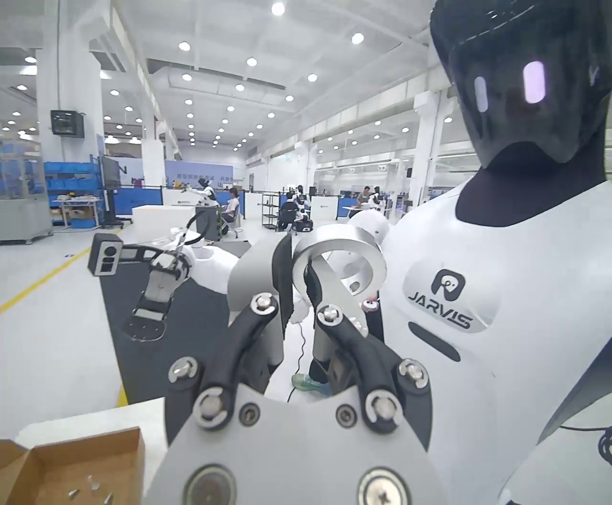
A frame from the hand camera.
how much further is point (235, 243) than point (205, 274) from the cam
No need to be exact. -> 1.0 meters
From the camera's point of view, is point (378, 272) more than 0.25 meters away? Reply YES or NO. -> NO
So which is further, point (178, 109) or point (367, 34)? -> point (178, 109)
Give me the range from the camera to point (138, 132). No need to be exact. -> 6.6 meters
